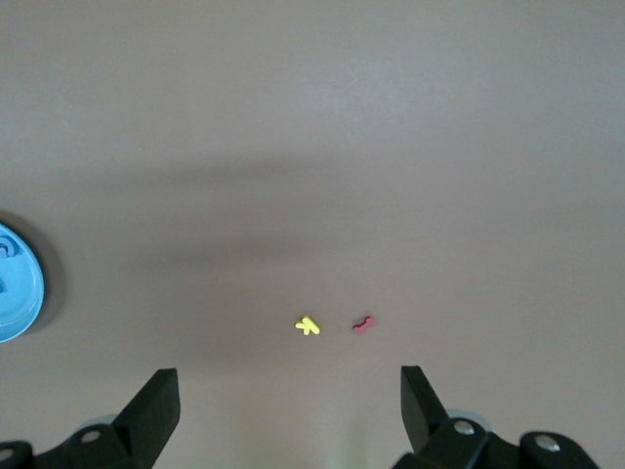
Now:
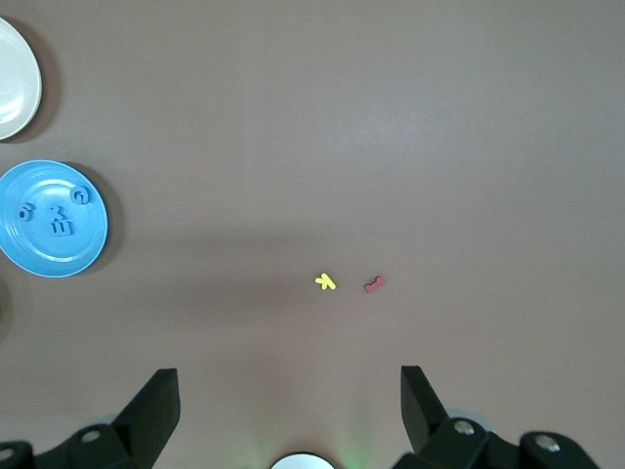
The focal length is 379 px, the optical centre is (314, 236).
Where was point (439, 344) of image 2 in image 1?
[439, 382]
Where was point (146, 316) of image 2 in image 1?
[106, 372]
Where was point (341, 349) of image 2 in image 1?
[330, 394]
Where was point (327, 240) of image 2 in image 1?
[307, 281]
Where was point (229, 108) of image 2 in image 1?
[174, 132]
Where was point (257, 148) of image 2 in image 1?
[214, 178]
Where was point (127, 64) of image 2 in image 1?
[37, 82]
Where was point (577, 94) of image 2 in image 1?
[604, 93]
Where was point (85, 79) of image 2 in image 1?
out of view
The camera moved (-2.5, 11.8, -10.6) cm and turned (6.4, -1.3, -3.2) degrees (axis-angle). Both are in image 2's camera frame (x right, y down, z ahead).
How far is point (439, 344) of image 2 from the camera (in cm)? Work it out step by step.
Match in image 1: (439, 382)
Lens distortion: small
With the camera's turn undone = (439, 382) rotated by (-6.4, 1.3, 3.2) degrees = (445, 442)
Disparity in y = 442 - 344 = 98 px
Pixels from centre = 442 - 236 = 206 px
Depth = (focal length * move down - pixels from centre * move ahead) / disparity = (379 * 11.8 - 206 * (-10.6)) / 98 = (4472.2 - (-2183.6)) / 98 = 6655.8 / 98 = 67.9 cm
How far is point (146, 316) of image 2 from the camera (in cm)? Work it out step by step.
Match in image 1: (106, 372)
Lens distortion: small
With the camera's turn undone = (106, 372) rotated by (-6.4, 1.3, 3.2) degrees = (99, 408)
Disparity in y = 408 - 316 = 92 px
Pixels from centre = 408 - 236 = 172 px
Depth = (focal length * move down - pixels from centre * move ahead) / disparity = (379 * 11.8 - 172 * (-10.6)) / 92 = (4472.2 - (-1823.2)) / 92 = 6295.4 / 92 = 68.4 cm
